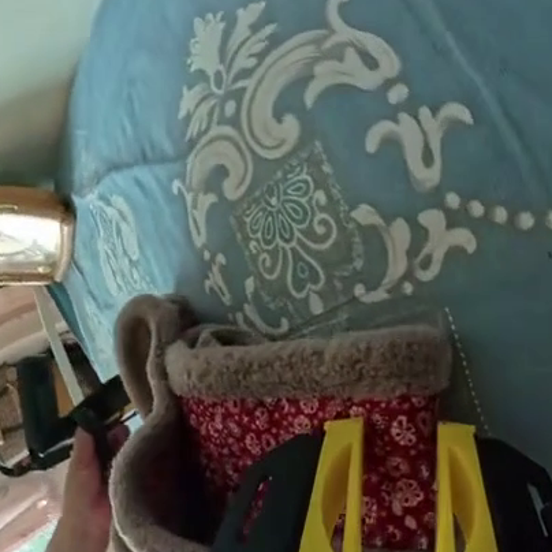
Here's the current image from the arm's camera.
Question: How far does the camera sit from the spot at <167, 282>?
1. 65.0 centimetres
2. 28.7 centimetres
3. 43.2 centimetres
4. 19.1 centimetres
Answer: 3

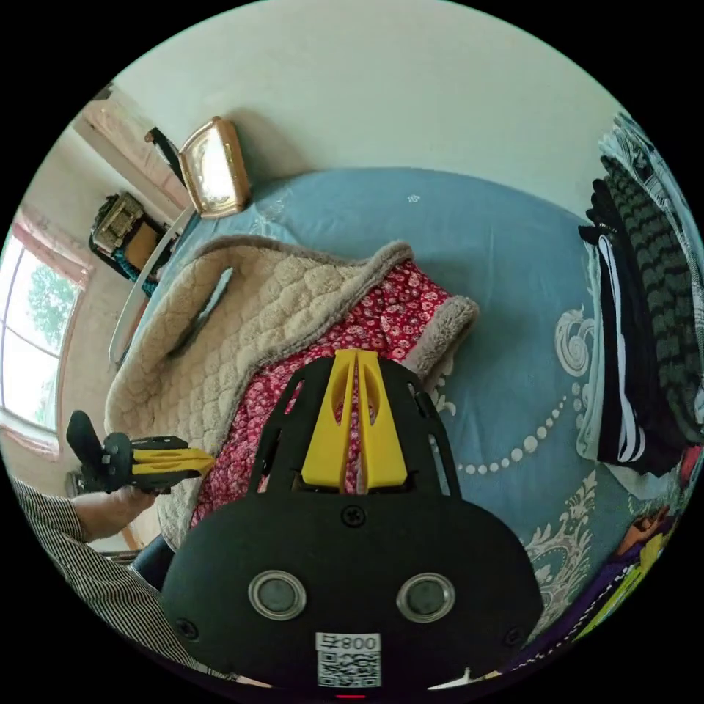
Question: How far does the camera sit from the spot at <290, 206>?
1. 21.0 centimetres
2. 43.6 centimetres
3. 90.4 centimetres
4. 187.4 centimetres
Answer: 2

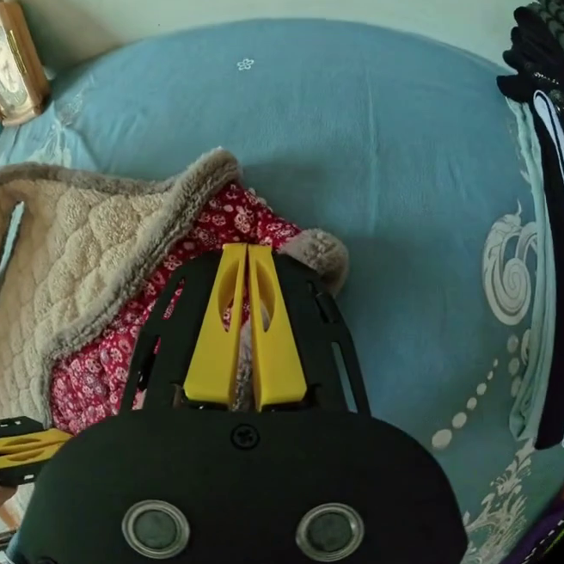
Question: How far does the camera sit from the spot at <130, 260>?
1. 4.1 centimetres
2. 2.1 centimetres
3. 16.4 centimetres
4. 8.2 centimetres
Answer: 3

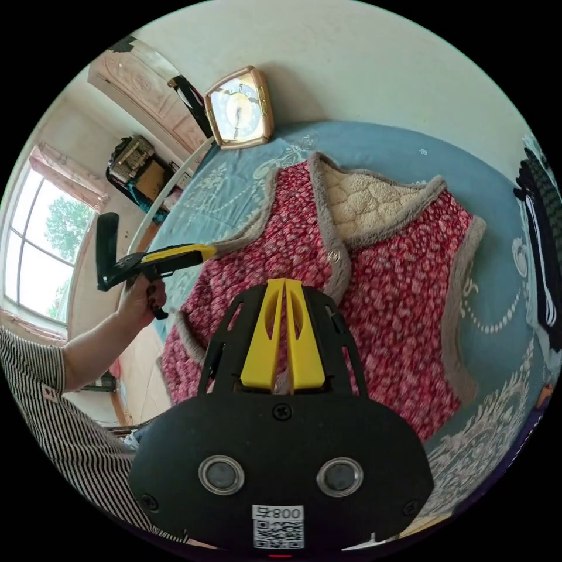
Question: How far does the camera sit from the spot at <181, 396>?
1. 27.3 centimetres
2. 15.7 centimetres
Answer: 1

